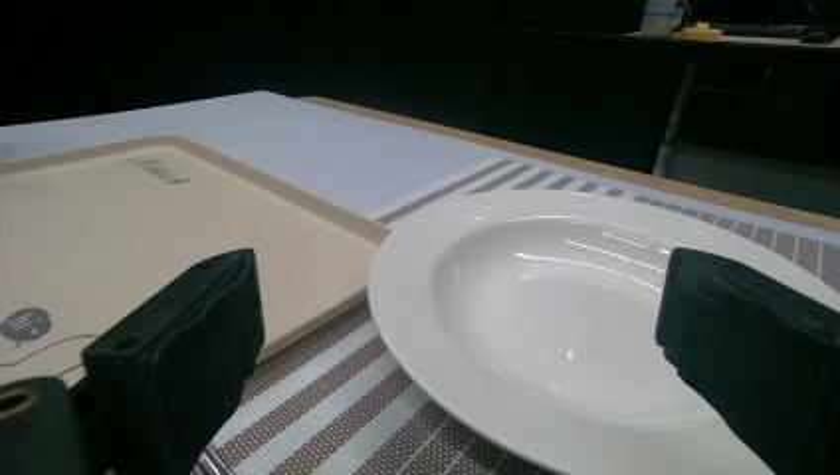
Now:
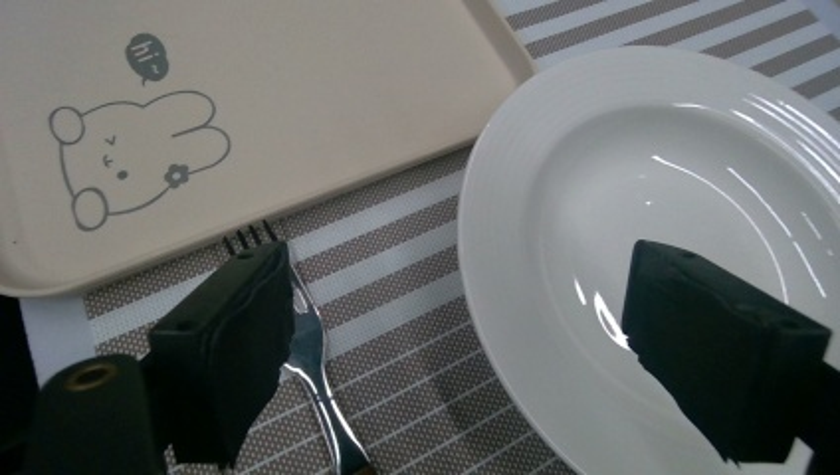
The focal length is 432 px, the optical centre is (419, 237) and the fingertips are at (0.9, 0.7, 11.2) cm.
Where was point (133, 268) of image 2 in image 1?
out of view
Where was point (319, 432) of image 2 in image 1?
out of view
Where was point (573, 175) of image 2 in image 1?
[465, 286]
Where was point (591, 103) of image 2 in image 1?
[451, 232]
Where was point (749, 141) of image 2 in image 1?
[583, 226]
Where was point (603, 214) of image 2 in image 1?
[507, 307]
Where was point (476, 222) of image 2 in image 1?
[398, 329]
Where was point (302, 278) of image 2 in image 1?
[225, 464]
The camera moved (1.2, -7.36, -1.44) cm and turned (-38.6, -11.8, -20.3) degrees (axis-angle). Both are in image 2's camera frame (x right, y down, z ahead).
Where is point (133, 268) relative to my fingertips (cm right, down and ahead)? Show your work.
Same point in image 1: out of view, so can't triangulate
Depth by eye ≈ 17.6 cm
Right of the camera = (x − centre x) × depth ÷ focal length = (133 − 419) × 17.6 ÷ 432 = -11.7 cm
Down from the camera = (y − centre y) × depth ÷ focal length = (268 − 237) × 17.6 ÷ 432 = 1.3 cm
Offset = (right, down, depth) − fingertips = (-11.7, 1.3, 17.6) − (0.9, 0.7, 11.2) = (-12.6, 0.6, 6.4) cm
Between the fingers? no
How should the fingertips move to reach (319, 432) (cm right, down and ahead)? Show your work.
Same point in image 1: out of view, so can't triangulate
Depth by eye ≈ 16.9 cm
Right of the camera = (x − centre x) × depth ÷ focal length = (319 − 419) × 16.9 ÷ 432 = -3.9 cm
Down from the camera = (y − centre y) × depth ÷ focal length = (432 − 237) × 16.9 ÷ 432 = 7.6 cm
Offset = (right, down, depth) − fingertips = (-3.9, 7.6, 16.9) − (0.9, 0.7, 11.2) = (-4.8, 6.9, 5.7) cm
Between the fingers? no
